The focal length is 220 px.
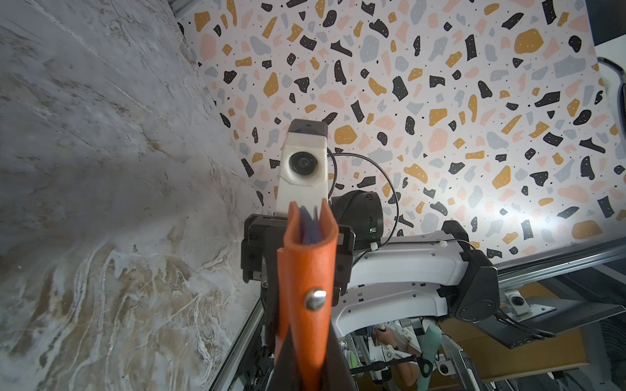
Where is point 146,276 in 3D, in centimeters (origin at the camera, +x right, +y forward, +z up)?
(-21.2, 27.7, -9.6)

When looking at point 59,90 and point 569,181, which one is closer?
point 59,90

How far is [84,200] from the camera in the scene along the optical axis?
24.6cm

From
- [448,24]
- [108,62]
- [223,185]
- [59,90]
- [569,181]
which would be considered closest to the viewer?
[59,90]

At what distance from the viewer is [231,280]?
420 mm

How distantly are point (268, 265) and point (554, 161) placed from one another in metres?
0.886

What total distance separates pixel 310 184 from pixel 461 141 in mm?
666

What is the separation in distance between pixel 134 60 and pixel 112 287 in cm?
36.5

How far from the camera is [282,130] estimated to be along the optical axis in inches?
27.40

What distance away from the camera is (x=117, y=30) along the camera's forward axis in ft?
1.272

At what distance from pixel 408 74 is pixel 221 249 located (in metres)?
0.637

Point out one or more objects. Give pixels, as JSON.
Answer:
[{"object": "small metal snap button", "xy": [314, 299]}]

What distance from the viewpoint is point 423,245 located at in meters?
0.320

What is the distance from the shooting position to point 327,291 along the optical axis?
0.066 metres

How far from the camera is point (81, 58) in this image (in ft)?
1.007

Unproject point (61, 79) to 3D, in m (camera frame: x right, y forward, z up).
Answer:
(-0.304, 0.273, 0.131)

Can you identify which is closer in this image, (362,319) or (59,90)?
(59,90)

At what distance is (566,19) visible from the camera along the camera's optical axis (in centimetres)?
58.0
